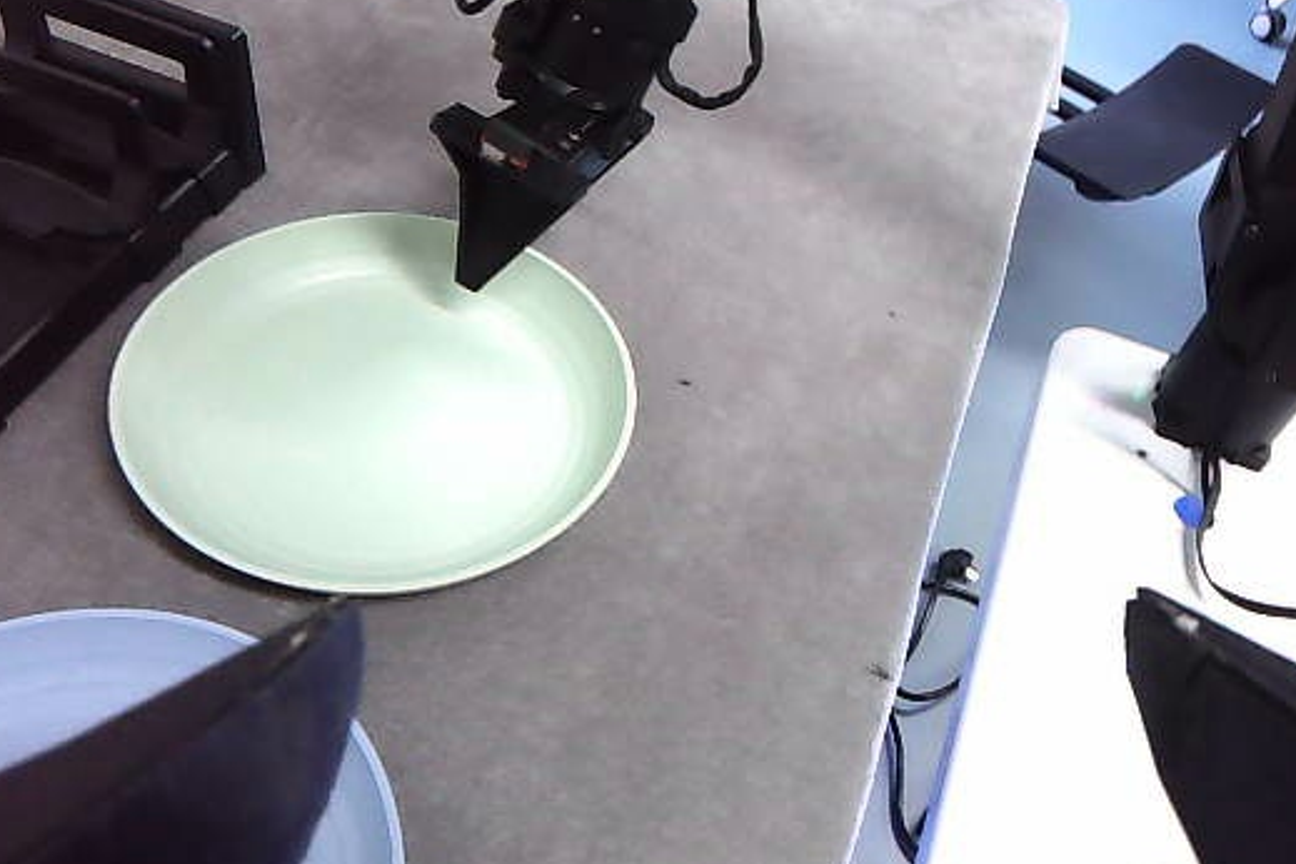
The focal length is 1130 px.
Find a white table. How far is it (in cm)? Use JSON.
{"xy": [1229, 555], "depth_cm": 51.9}
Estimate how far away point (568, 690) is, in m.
0.418
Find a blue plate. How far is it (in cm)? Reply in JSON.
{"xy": [26, 667], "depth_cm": 37.0}
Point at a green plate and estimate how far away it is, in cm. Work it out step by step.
Location: (353, 425)
Opposite edges: (108, 405), (635, 405)
Apparent span = 635 - 108 = 527 px
Physical span ≈ 20.4 cm
Depth = focal length * physical span / apparent span = 1130 * 20.4 / 527 = 43.7 cm
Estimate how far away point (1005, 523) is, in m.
0.517
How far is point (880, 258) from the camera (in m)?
0.610
